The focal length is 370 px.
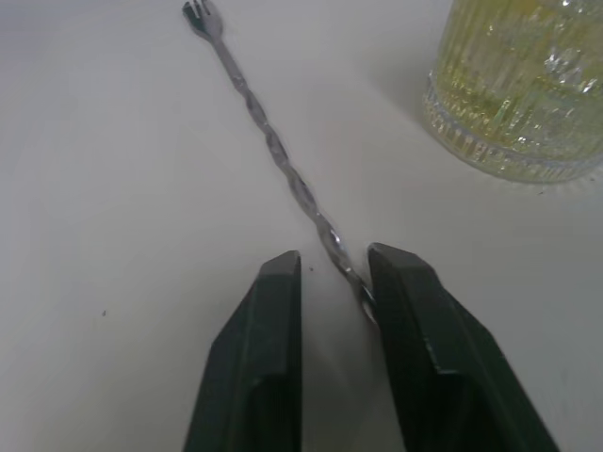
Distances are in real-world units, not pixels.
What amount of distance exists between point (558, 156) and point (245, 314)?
11.1 centimetres

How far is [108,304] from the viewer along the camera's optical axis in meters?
0.092

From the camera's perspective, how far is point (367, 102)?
0.451 ft

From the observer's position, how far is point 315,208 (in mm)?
108

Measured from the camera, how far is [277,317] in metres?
0.067

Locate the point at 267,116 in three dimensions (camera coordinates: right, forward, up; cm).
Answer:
(-1.2, 12.9, 3.8)

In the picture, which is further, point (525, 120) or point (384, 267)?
point (525, 120)

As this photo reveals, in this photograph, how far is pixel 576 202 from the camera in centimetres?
11.3

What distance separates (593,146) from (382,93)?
7.1 centimetres

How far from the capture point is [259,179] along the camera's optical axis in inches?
4.42

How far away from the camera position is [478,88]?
0.112 metres

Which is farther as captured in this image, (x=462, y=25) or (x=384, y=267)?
(x=462, y=25)

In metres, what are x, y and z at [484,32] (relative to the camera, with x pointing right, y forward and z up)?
(0.052, 0.103, 0.055)

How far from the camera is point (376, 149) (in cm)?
12.4

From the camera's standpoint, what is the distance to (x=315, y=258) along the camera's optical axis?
0.109 meters

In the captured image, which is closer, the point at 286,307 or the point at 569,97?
the point at 286,307

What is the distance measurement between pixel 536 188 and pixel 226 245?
0.099 metres

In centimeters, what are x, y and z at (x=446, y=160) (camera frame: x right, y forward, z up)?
(4.8, 12.3, 2.2)

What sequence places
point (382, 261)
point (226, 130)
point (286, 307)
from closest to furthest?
1. point (286, 307)
2. point (382, 261)
3. point (226, 130)

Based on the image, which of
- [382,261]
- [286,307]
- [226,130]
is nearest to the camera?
[286,307]

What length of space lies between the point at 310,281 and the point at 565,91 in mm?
87

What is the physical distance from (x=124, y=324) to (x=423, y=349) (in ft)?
0.225

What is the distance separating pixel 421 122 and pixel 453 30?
0.031 meters
